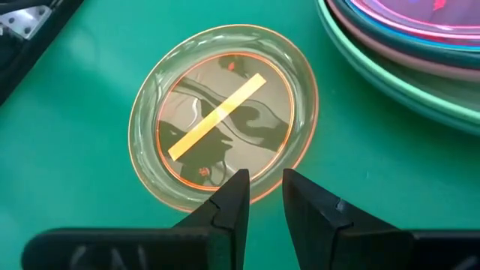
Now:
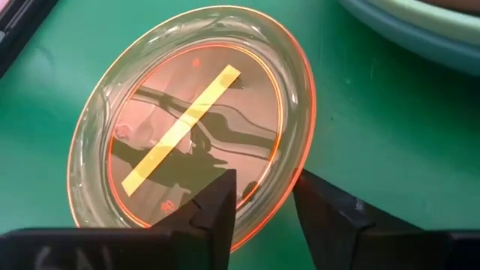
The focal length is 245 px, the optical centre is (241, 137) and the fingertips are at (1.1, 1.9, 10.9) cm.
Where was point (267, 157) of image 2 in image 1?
[275, 149]
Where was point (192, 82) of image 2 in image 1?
[227, 81]
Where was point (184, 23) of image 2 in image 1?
[229, 34]
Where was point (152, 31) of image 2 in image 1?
[201, 34]
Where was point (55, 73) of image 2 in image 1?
[98, 53]
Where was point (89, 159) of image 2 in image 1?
[145, 131]
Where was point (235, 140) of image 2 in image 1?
[253, 135]
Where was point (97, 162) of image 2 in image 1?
[150, 131]
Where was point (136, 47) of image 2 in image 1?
[187, 45]
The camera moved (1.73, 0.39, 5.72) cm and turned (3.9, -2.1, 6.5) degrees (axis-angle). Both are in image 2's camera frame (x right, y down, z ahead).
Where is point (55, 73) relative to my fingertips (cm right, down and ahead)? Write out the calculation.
Same point in image 1: (98, 53)
Lens distortion: small
Without the rotation = (98, 53) rotated by (-3.9, 2.1, -6.5) degrees = (105, 88)
Shift in x = 105 - 55 = 50 px
Pixels from centre = 105 - 241 = -136 px
Depth = (focal length · move right - pixels from centre · move ahead) / shift = (245 · 1.73 - (-136) · 5.72) / 50 = (423.85 - (-777.92)) / 50 = 1201.77 / 50 = 24.0 cm
Right of the camera ≈ -18.5 cm
Down from the camera ≈ -6.4 cm
From the fingertips = (right, down, depth) - fingertips = (-18.5, -6.4, 24.0) - (1.1, 1.9, 10.9) = (-19.6, -8.3, 13.1) cm
Between the fingers? no
